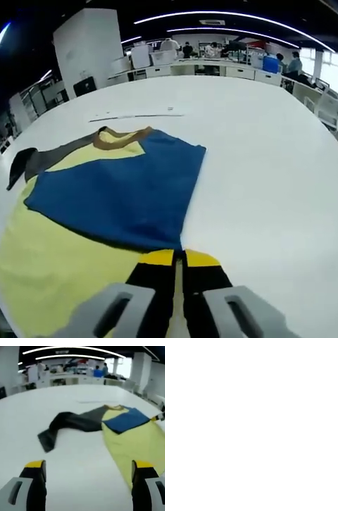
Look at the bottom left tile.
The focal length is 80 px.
Q: What's the distance from my viewpoint to the grey sleeve at (70, 421)? (in centimetres)
A: 29.7 cm
Q: From where this photo was taken, how far away is the yellow garment at (144, 443)? (in centimetres)
A: 24.3 cm
Q: When you look at this picture and think about how far things are from the camera, which would you say is nearer, pixel (48, 490) or pixel (126, 431)?
A: Pixel (48, 490)
Q: What depth does the camera see pixel (42, 415) at? (in centimetres)
A: 37.0 cm
Q: Compute the norm of the vector from pixel (42, 415) to the grey sleeve at (70, 421). (in centimetres)
A: 17.1 cm
